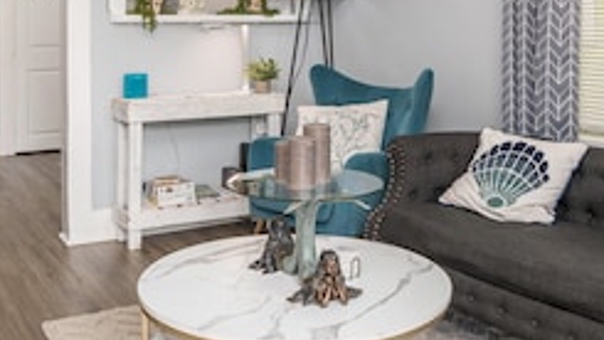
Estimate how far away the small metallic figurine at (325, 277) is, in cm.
196.7
